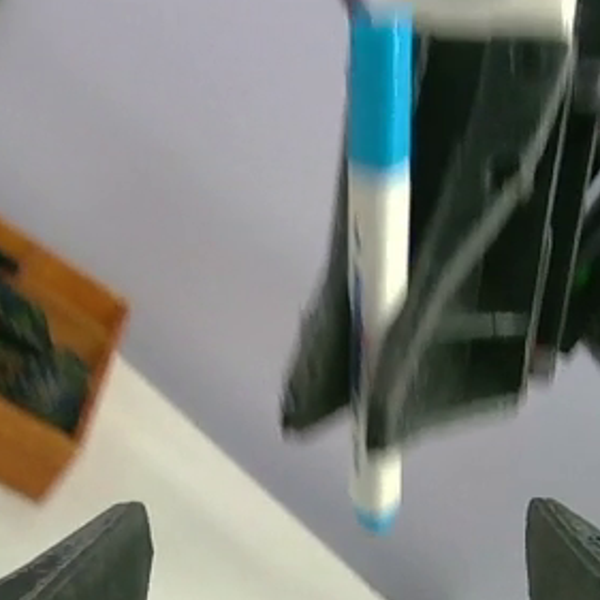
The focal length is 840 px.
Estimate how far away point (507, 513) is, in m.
0.762
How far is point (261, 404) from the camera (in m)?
0.798
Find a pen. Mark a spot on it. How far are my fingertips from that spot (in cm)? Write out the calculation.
Where the fingertips would meet: pixel (334, 518), depth ≈ 14.9 cm
Pen: pixel (381, 33), depth ≈ 15.7 cm
Ahead = object depth − fingertip depth = 15.7 − 14.9 = 0.8 cm
Right of the fingertips ≈ 0.9 cm
Down from the fingertips ≈ -9.1 cm
Total distance = √(ahead² + right² + down²) = √(0.8² + 0.9² + (-9.1)²) = 9.2 cm
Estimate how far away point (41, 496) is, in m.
0.510
